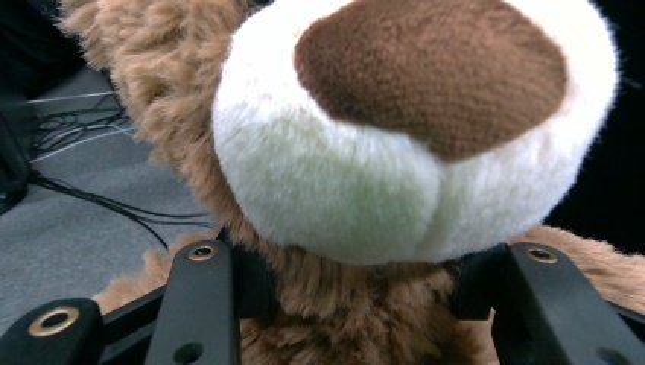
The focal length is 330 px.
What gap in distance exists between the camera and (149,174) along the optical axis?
1.552 m

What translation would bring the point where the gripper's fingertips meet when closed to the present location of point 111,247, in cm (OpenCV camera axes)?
(-78.8, 23.1, 109.8)

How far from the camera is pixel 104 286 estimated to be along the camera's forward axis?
1.089 meters

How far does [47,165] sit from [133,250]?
2.518ft

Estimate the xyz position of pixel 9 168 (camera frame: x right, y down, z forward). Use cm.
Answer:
(-121.8, -5.7, 127.8)

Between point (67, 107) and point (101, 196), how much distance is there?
863mm

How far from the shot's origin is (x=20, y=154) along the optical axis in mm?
1354

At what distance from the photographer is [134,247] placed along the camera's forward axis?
1.219 m

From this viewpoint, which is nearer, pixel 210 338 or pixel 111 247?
pixel 210 338

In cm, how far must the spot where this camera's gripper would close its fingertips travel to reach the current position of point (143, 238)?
135.1

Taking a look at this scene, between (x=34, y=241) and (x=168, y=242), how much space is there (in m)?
0.481

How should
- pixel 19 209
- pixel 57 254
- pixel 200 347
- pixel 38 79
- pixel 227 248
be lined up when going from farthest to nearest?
1. pixel 38 79
2. pixel 19 209
3. pixel 57 254
4. pixel 227 248
5. pixel 200 347

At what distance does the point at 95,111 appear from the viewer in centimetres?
192.5

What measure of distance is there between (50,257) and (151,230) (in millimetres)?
328

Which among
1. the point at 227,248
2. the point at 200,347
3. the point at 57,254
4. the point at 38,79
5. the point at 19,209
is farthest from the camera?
the point at 38,79

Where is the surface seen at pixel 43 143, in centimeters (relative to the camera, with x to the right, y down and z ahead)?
(-142.5, -19.9, 167.1)

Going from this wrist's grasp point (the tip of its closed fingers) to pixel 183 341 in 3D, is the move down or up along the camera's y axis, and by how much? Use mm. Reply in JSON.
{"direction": "down", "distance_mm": 17}

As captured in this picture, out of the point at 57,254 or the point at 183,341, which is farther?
the point at 57,254

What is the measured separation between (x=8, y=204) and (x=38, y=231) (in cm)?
22.8

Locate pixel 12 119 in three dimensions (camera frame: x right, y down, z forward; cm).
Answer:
(-146.0, -29.8, 154.7)

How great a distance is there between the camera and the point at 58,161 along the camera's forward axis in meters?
1.576

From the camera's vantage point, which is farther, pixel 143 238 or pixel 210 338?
pixel 143 238

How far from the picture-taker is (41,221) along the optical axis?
1283 mm

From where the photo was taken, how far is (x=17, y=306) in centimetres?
101.5

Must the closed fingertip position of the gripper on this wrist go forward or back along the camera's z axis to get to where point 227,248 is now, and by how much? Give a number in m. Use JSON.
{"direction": "back", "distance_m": 0.039}

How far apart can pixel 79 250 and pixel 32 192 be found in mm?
461

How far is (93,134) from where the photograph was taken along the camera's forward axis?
1773 millimetres
